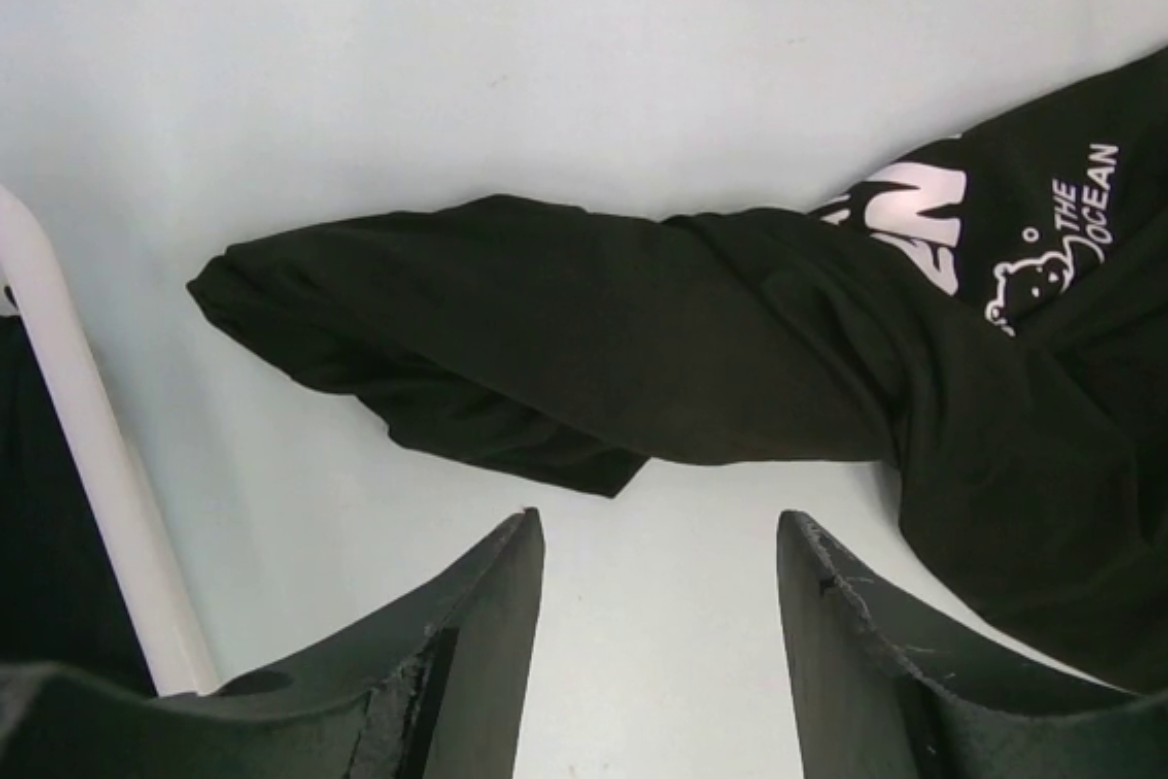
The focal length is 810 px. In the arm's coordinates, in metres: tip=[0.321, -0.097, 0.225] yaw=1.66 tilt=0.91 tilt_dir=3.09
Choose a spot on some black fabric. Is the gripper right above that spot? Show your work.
Black fabric: at (1051, 316)
Going straight down, the gripper lands at: (578, 485)
Error right in the image: about 0.210 m
Error up in the image: about 0.073 m
Image right, in the arm's axes = (cos(yaw), sin(yaw)) = (cos(1.66), sin(1.66)) = (-0.089, 0.996)
Image up, in the arm's axes = (-sin(yaw), cos(yaw)) = (-0.996, -0.089)
Move = error right * image right + error up * image up = 0.210 * (-0.089, 0.996) + 0.073 * (-0.996, -0.089) = (-0.091, 0.203) m
Target = tip + move = (0.321, -0.097) + (-0.091, 0.203) = (0.230, 0.106) m
Distance to move = sqrt((-0.091)^2 + 0.203^2) = 0.222 m
Lined up (within 0.02 m)? 0.222 >= 0.02, so no
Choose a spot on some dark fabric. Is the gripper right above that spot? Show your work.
Dark fabric: at (62, 604)
Going straight down, the gripper lands at: (578, 485)
Error right in the image: about -0.173 m
Error up in the image: about -0.034 m
Image right, in the arm's axes = (cos(yaw), sin(yaw)) = (cos(1.66), sin(1.66)) = (-0.089, 0.996)
Image up, in the arm's axes = (-sin(yaw), cos(yaw)) = (-0.996, -0.089)
Move = error right * image right + error up * image up = -0.173 * (-0.089, 0.996) + (-0.034) * (-0.996, -0.089) = (0.049, -0.169) m
Target = tip + move = (0.321, -0.097) + (0.049, -0.169) = (0.370, -0.266) m
Distance to move = sqrt(0.049^2 + (-0.169)^2) = 0.176 m
Lined up (within 0.02 m)? 0.176 >= 0.02, so no
